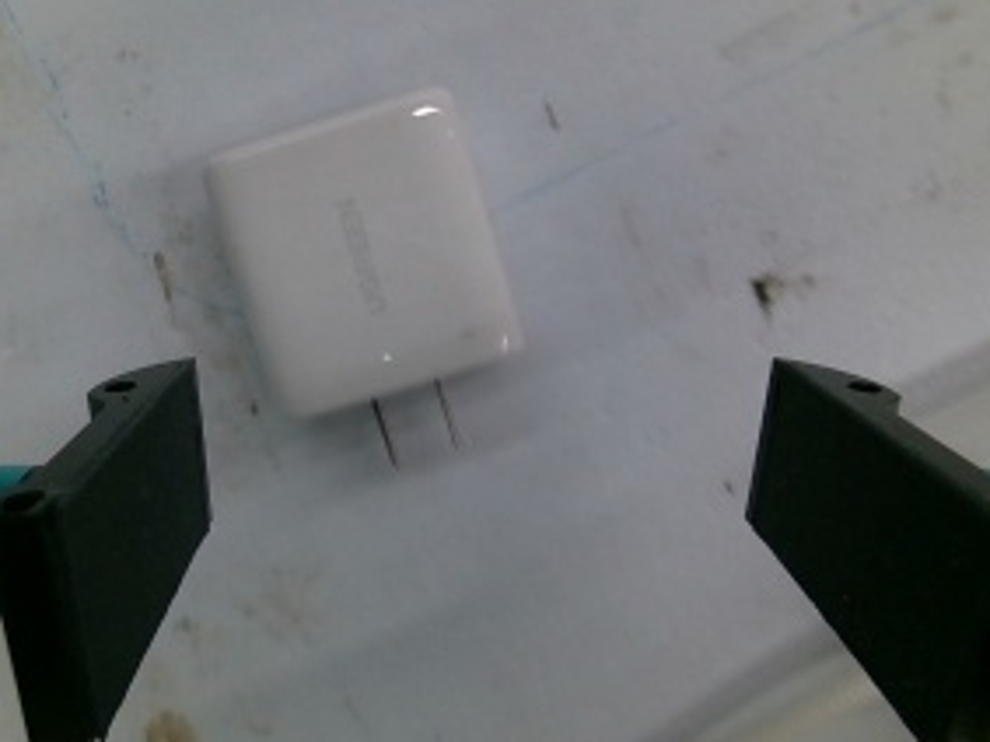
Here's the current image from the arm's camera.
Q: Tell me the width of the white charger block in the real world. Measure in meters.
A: 0.051 m
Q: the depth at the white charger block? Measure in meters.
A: 0.153 m
